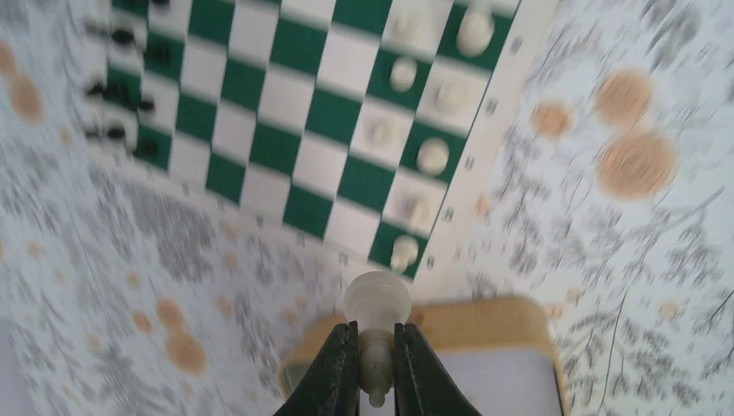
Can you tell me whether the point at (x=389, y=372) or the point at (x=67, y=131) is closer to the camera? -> the point at (x=389, y=372)
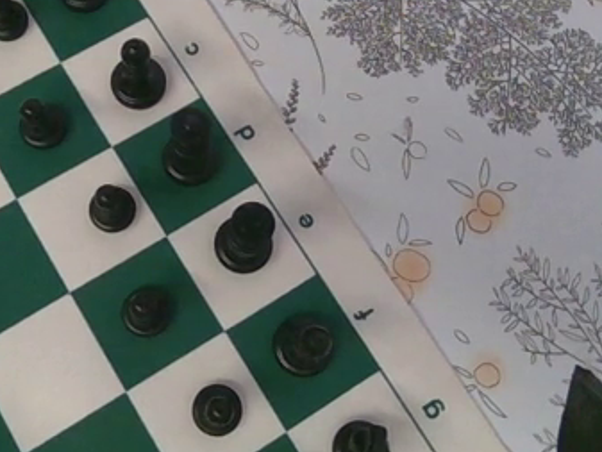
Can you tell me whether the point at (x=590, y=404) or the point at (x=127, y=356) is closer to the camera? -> the point at (x=590, y=404)
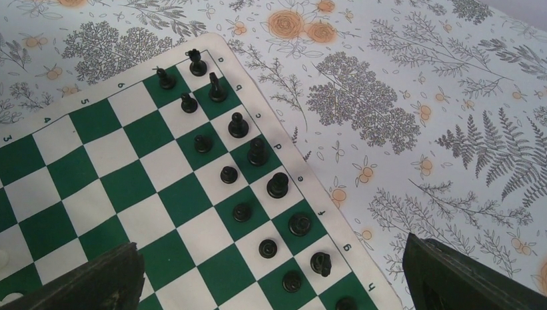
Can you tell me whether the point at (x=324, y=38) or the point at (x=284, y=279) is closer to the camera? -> the point at (x=284, y=279)
